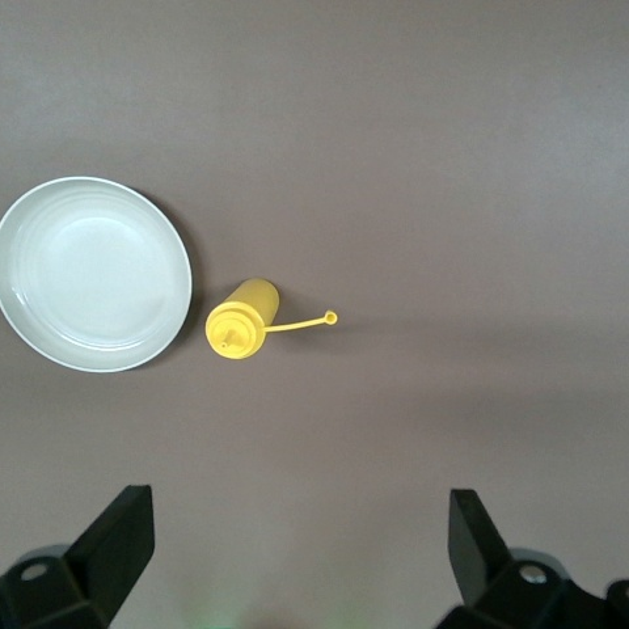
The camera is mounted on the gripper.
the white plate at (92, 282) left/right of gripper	left
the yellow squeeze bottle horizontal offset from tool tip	65 millimeters to the left
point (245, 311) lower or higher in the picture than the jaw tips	higher
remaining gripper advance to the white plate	374 millimeters
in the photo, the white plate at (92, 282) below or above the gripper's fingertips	above
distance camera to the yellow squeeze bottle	392 millimeters
